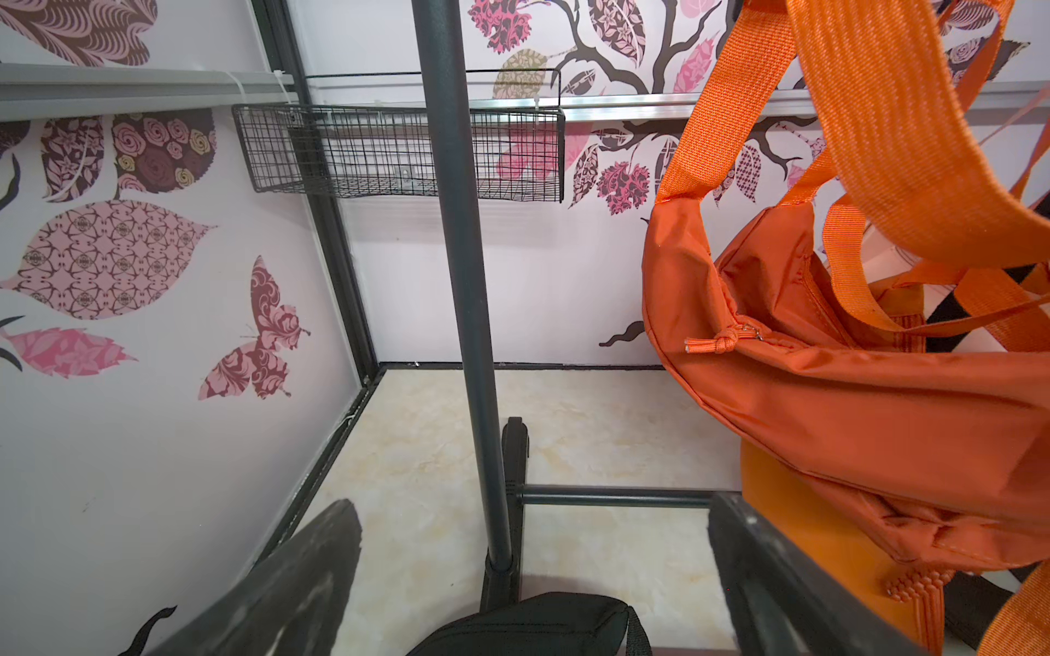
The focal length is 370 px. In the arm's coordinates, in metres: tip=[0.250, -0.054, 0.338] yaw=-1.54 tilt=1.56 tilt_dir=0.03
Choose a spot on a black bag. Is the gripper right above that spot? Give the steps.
Black bag: at (559, 622)
Going straight down, the gripper lands: below the image
Error right in the image ≈ 0.020 m
Error up in the image ≈ 0.101 m
Image right, in the arm's axes = (cos(yaw), sin(yaw)) = (cos(-1.54), sin(-1.54)) = (0.031, -1.000)
Image up, in the arm's axes = (-sin(yaw), cos(yaw)) = (1.000, 0.031)
Move = error right × image right + error up × image up = 0.020 × (0.031, -1.000) + 0.101 × (1.000, 0.031) = (0.102, -0.017) m
New position = tip + move = (0.250, -0.054) + (0.102, -0.017) = (0.352, -0.071) m
Distance to move = √(0.102² + (-0.017)²) = 0.103 m
Lined up (within 0.02 m)? 0.103 ≥ 0.02, so no
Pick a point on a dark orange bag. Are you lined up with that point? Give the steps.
Dark orange bag: at (913, 433)
Going straight down, the gripper lands: below the image
Error right in the image ≈ 0.211 m
Error up in the image ≈ 0.090 m
Image right, in the arm's axes = (cos(yaw), sin(yaw)) = (cos(-1.54), sin(-1.54)) = (0.031, -1.000)
Image up, in the arm's axes = (-sin(yaw), cos(yaw)) = (1.000, 0.031)
Move = error right × image right + error up × image up = 0.211 × (0.031, -1.000) + 0.090 × (1.000, 0.031) = (0.097, -0.208) m
New position = tip + move = (0.250, -0.054) + (0.097, -0.208) = (0.347, -0.262) m
Distance to move = √(0.097² + (-0.208)²) = 0.230 m
Lined up (within 0.02 m)? 0.230 ≥ 0.02, so no
